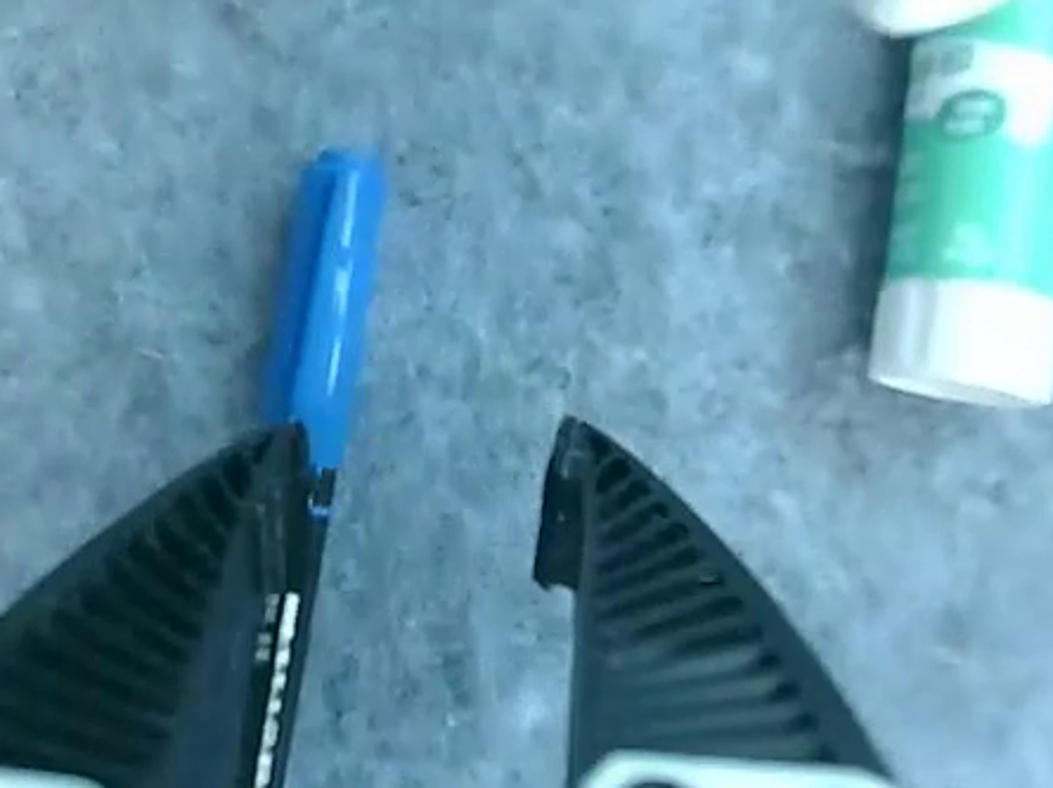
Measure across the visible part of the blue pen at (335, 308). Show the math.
True size ≈ 1.2 cm
Endpoints: (275, 297), (368, 315)
Apparent size = √((368 - 275)² + (315 - 297)²) = 95 px
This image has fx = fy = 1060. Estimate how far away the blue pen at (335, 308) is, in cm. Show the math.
Distance = focal length · true size / apparent size = 1060 · 1.2 / 95 = 13.4 cm
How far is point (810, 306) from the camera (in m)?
0.14
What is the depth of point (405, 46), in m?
0.15
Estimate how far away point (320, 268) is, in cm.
13.5
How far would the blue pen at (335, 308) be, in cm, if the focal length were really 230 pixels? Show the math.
Distance = focal length · true size / apparent size = 230 · 1.2 / 95 = 2.9 cm
